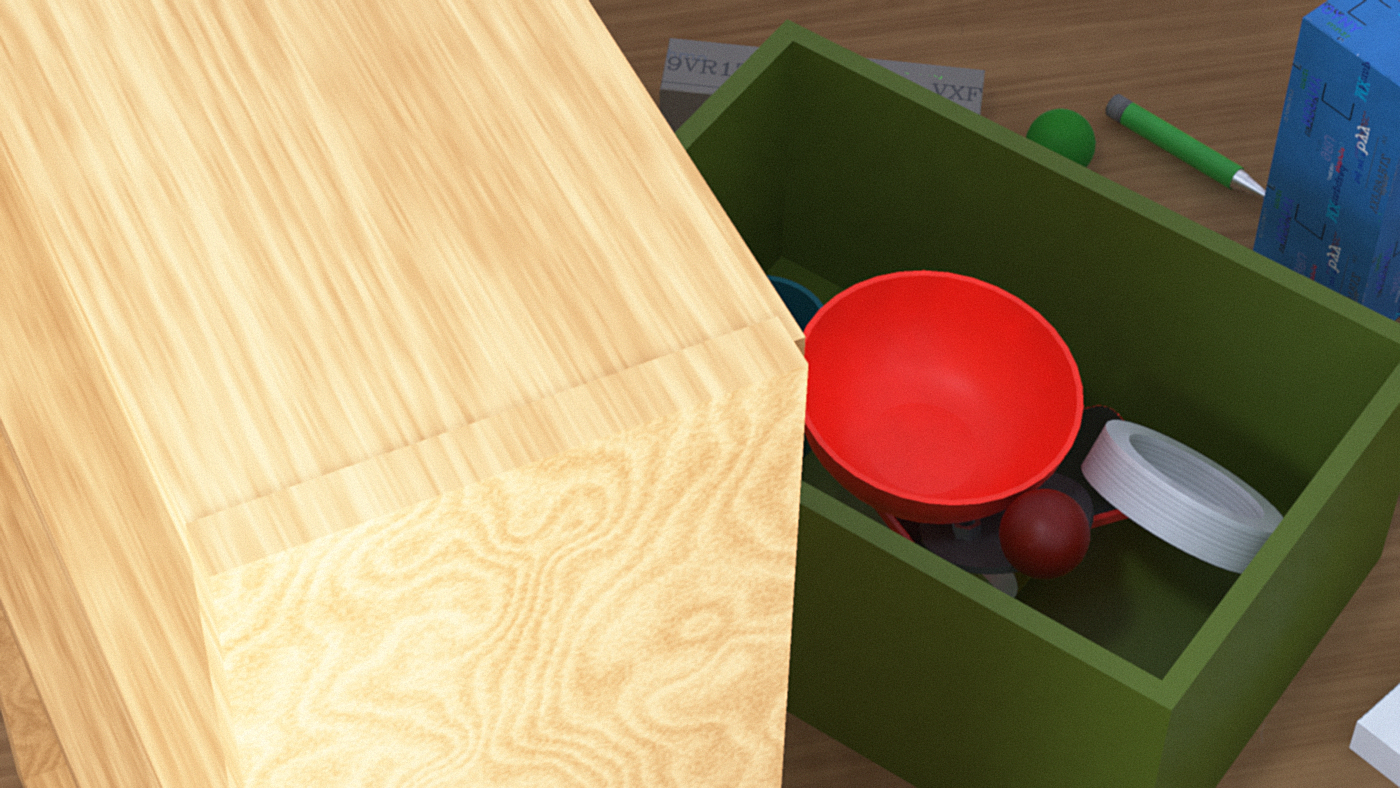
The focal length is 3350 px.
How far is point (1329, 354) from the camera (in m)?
1.644
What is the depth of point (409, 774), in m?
0.876
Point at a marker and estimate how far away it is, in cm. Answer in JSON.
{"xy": [1182, 145], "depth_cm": 190.8}
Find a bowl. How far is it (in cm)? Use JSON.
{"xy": [938, 395], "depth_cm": 167.9}
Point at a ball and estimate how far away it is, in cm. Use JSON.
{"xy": [1064, 135], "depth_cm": 187.8}
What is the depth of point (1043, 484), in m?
1.655
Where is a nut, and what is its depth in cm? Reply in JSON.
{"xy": [967, 530], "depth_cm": 162.0}
